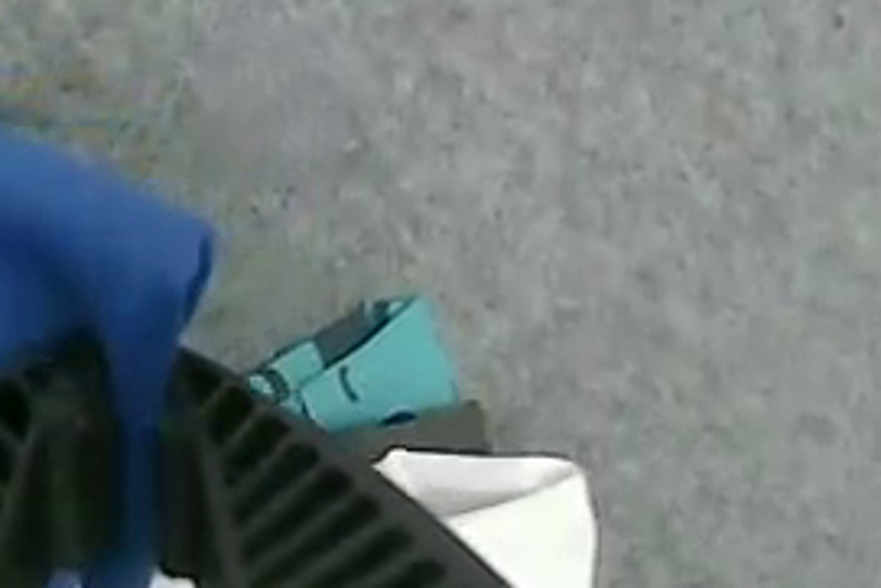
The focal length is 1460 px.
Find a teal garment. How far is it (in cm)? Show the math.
Location: (375, 368)
Endpoints: (335, 327), (367, 422)
Span in pixels = √((367 - 335)² + (422 - 327)²) = 100 px
Actual span ≈ 2.6 cm
Distance = focal length × actual span / span in pixels = 1460 × 2.6 / 100 = 38.0 cm
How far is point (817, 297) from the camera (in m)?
0.519
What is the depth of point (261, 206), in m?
0.383
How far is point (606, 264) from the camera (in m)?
0.458
